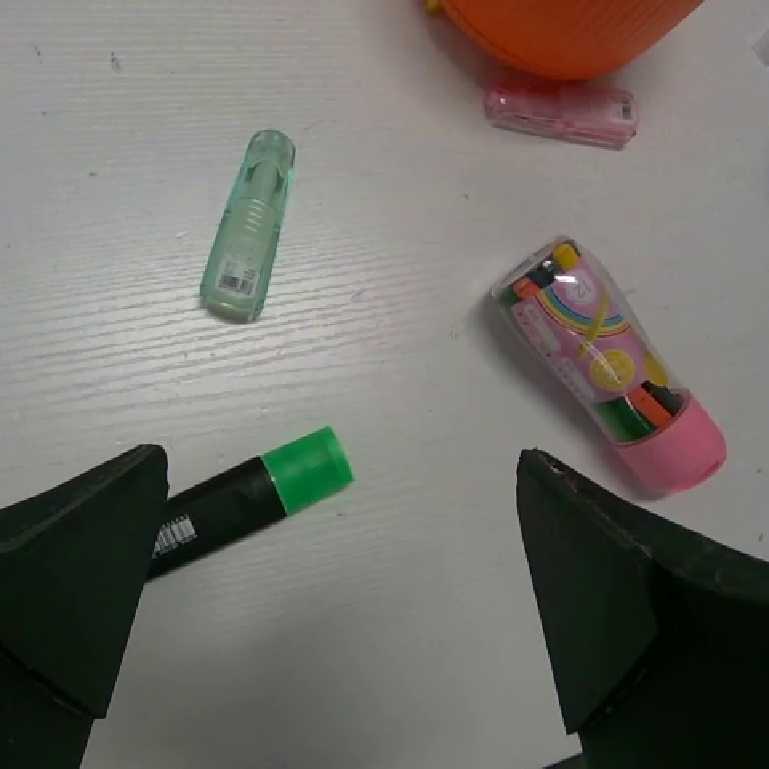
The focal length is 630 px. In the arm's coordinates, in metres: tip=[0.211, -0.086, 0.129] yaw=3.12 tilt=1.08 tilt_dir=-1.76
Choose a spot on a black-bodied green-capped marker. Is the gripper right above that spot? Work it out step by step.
Black-bodied green-capped marker: at (233, 505)
Where the gripper would land: (271, 475)
Gap right in the picture ≈ -0.015 m
Gap up in the picture ≈ -0.012 m
Picture right, in the arm's axes = (cos(yaw), sin(yaw)) = (cos(3.12), sin(3.12)) = (-1.000, 0.022)
Picture up, in the arm's axes = (-sin(yaw), cos(yaw)) = (-0.022, -1.000)
Move = gap right × picture right + gap up × picture up = -0.015 × (-1.000, 0.022) + (-0.012) × (-0.022, -1.000) = (0.015, 0.012) m
New position = tip + move = (0.211, -0.086) + (0.015, 0.012) = (0.226, -0.074) m
Distance to move = √(0.015² + 0.012²) = 0.019 m
Lined up (within 0.02 m)? 0.019 < 0.02, so yes
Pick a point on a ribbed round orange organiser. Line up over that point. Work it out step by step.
Ribbed round orange organiser: at (550, 39)
Where the gripper would land: (271, 475)
Gap right in the picture ≈ 0.113 m
Gap up in the picture ≈ 0.191 m
Picture right, in the arm's axes = (cos(yaw), sin(yaw)) = (cos(3.12), sin(3.12)) = (-1.000, 0.022)
Picture up, in the arm's axes = (-sin(yaw), cos(yaw)) = (-0.022, -1.000)
Move = gap right × picture right + gap up × picture up = 0.113 × (-1.000, 0.022) + 0.191 × (-0.022, -1.000) = (-0.117, -0.189) m
New position = tip + move = (0.211, -0.086) + (-0.117, -0.189) = (0.094, -0.275) m
Distance to move = √((-0.117)² + (-0.189)²) = 0.222 m
Lined up already (within 0.02 m)? 0.222 ≥ 0.02, so no
